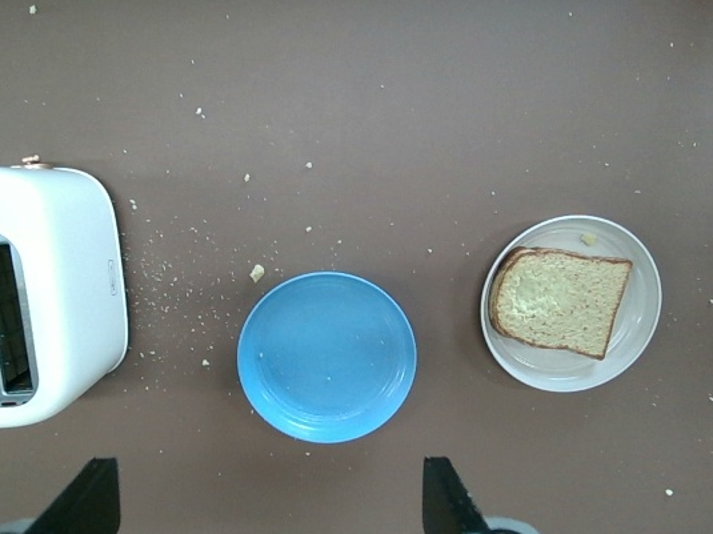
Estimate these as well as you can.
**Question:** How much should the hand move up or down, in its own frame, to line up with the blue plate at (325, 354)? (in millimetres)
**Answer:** 67 millimetres down.

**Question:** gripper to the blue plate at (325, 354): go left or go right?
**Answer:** Right.

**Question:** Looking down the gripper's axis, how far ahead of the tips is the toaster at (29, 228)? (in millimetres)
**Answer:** 254 millimetres.

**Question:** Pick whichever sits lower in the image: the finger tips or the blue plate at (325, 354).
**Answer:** The finger tips.

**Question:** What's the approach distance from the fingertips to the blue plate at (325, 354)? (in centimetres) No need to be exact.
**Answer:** 42 centimetres.

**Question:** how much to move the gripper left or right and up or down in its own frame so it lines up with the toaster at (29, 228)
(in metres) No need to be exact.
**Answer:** 0.21 metres to the left, 0.08 metres up.

